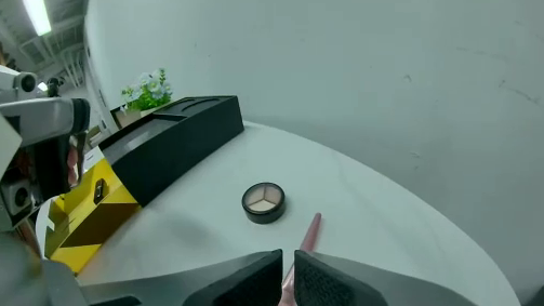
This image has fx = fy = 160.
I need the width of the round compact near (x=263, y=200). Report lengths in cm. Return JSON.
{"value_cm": 4.7}
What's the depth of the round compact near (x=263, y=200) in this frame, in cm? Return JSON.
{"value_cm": 18.0}
